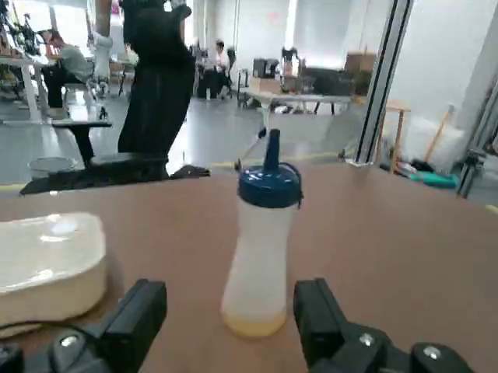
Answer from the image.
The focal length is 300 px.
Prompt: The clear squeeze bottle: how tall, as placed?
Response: Around 7.0 in

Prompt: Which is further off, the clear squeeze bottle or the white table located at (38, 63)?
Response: The white table

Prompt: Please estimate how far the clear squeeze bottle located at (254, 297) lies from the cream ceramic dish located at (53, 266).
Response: Around 7.4 in

